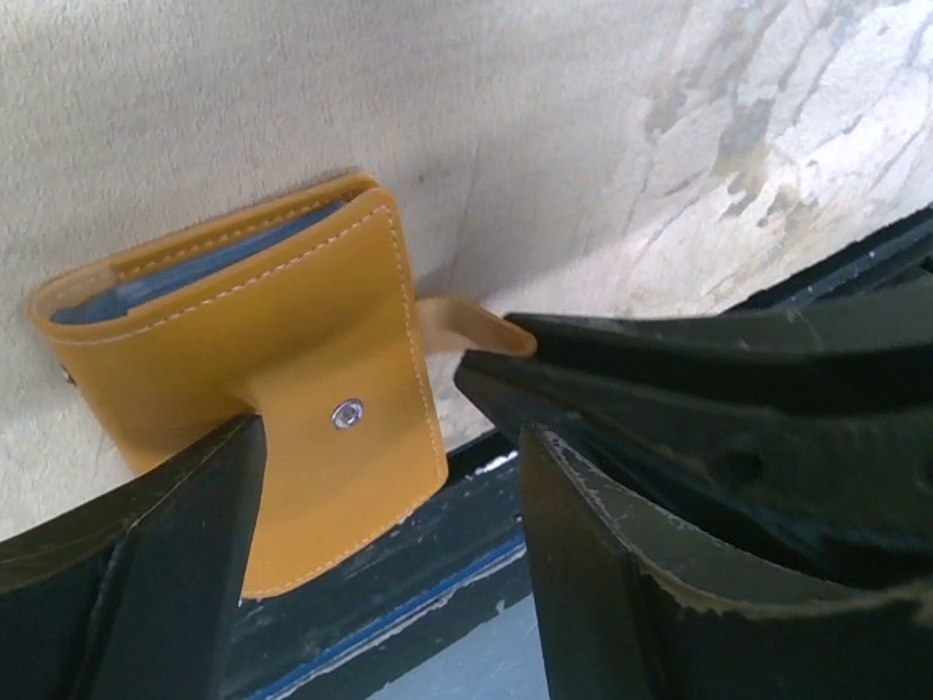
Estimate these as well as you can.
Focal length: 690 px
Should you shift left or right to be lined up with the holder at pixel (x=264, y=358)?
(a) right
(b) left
b

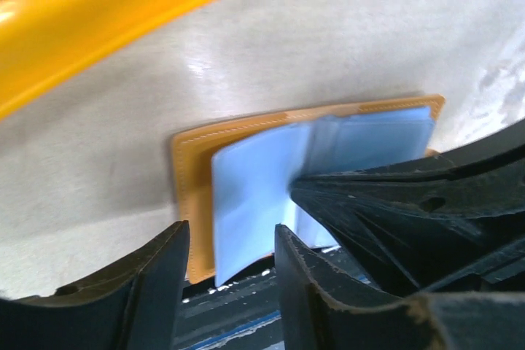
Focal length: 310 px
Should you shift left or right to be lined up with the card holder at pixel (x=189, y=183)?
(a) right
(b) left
b

